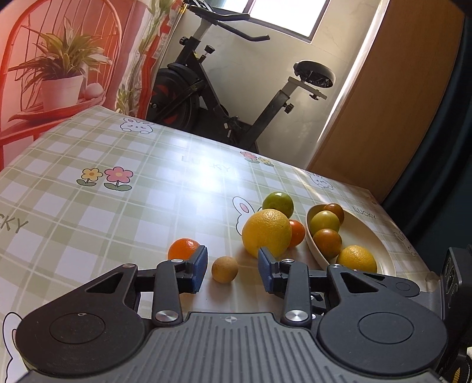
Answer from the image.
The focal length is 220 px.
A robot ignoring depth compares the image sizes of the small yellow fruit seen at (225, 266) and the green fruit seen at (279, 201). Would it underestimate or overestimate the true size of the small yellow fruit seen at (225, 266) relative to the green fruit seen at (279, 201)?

Overestimate.

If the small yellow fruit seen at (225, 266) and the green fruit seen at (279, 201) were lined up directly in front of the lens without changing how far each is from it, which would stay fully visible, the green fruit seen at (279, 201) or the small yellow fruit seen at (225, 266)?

The small yellow fruit.

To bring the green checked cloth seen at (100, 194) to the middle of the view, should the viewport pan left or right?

Left.

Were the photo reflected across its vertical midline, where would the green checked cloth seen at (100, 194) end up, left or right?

Right.

